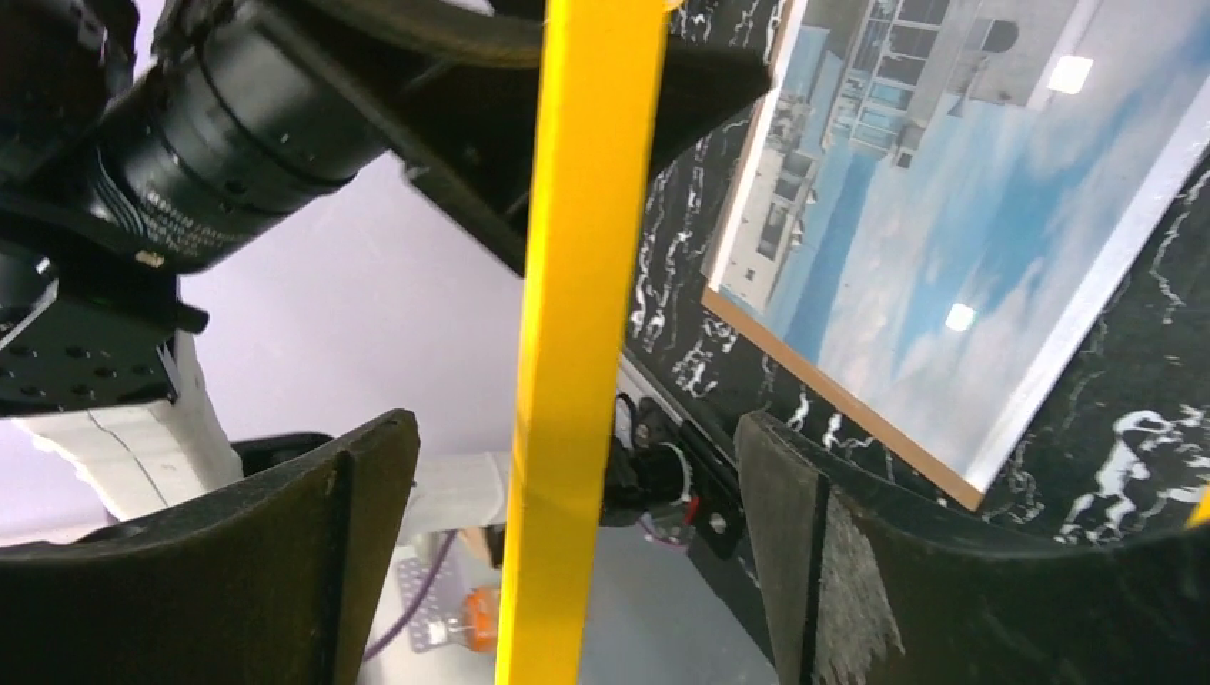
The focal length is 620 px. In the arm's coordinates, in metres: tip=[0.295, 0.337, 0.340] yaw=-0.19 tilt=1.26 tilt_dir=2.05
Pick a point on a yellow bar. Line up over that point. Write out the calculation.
Yellow bar: at (602, 50)
Where the gripper would land: (1167, 371)
Error right in the picture ≈ 0.055 m (as if seen from straight overhead; perspective puts the point's pixel left of the landing spot)
Error up in the picture ≈ 0.063 m
Picture right, in the arm's axes = (cos(yaw), sin(yaw)) = (cos(-0.19), sin(-0.19)) = (0.982, -0.189)
Picture up, in the arm's axes = (-sin(yaw), cos(yaw)) = (0.189, 0.982)
Move = error right × picture right + error up × picture up = 0.055 × (0.982, -0.189) + 0.063 × (0.189, 0.982) = (0.066, 0.051) m
Goal = tip + move = (0.295, 0.337) + (0.066, 0.051) = (0.361, 0.388) m
Distance to move = √(0.066² + 0.051²) = 0.083 m
Already lined up (within 0.02 m)? 0.083 ≥ 0.02, so no
